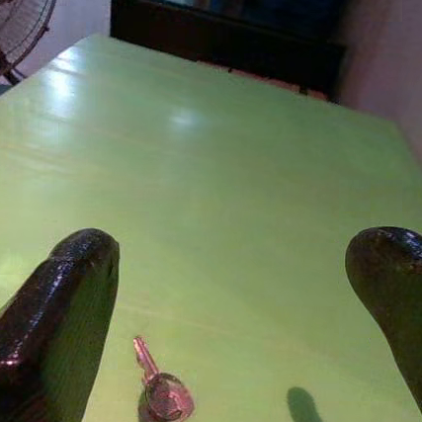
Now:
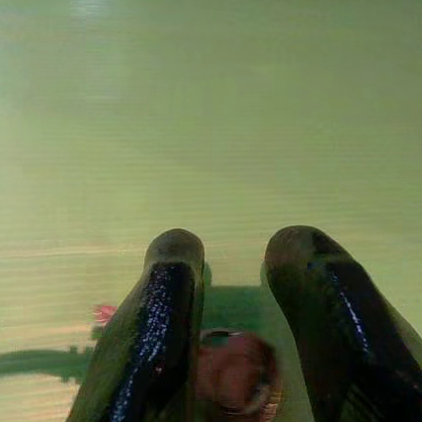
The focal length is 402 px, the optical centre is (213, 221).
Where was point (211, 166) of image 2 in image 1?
[223, 283]
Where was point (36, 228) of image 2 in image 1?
[132, 288]
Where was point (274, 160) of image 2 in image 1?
[256, 289]
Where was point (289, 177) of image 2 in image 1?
[261, 299]
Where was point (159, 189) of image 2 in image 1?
[193, 286]
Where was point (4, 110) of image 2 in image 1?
[131, 229]
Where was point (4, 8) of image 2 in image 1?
[143, 176]
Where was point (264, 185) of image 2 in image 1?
[246, 299]
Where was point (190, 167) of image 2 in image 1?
[212, 280]
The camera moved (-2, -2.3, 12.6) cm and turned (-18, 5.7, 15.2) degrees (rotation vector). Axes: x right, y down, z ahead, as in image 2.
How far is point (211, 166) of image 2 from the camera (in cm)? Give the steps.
Same point in image 1: (223, 283)
Lens distortion: small
Corrected for the turn = (223, 283) rotated by (18, -5.7, -15.2) degrees = (182, 158)
Parallax in x = 182 - 211 = -29 px
Pixels from centre = 182 - 213 = -31 px
Depth = (focal length · move right - pixels from centre · move ahead) / parallax = (402 · (-2) - (-31) · 12.6) / (-29) = (-804 - (-390.6)) / (-29) = -413.4 / (-29) = 14.3 cm
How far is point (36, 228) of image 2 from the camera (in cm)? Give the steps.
Same point in image 1: (132, 288)
Lens distortion: small
Corrected for the turn = (132, 288) rotated by (18, -5.7, -15.2) degrees = (95, 187)
Parallax in x = 95 - 36 = 59 px
Pixels from centre = 95 - 213 = -118 px
Depth = (focal length · move right - pixels from centre · move ahead) / parallax = (402 · (-2) - (-118) · 12.6) / 59 = (-804 - (-1486.8)) / 59 = 682.8 / 59 = 11.6 cm
